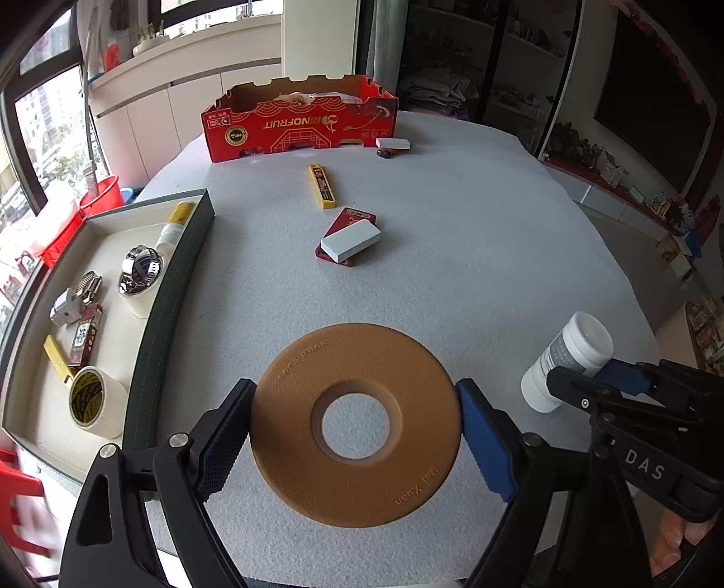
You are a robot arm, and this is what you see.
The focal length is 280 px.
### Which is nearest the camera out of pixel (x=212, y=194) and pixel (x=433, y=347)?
pixel (x=433, y=347)

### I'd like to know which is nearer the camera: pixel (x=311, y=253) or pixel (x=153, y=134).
pixel (x=311, y=253)

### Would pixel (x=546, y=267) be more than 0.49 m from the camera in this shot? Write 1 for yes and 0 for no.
0

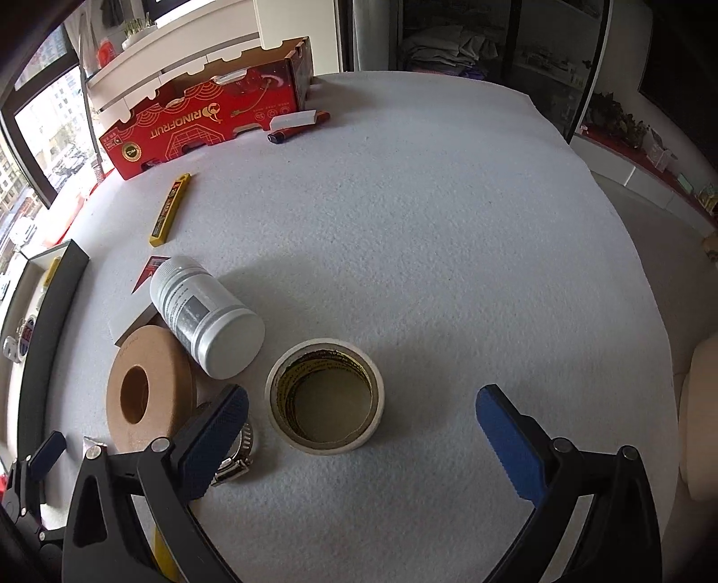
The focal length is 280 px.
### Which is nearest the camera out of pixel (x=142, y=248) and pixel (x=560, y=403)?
pixel (x=560, y=403)

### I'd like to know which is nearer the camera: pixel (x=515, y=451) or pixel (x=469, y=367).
pixel (x=515, y=451)

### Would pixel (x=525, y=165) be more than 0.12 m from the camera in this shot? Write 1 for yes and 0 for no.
1

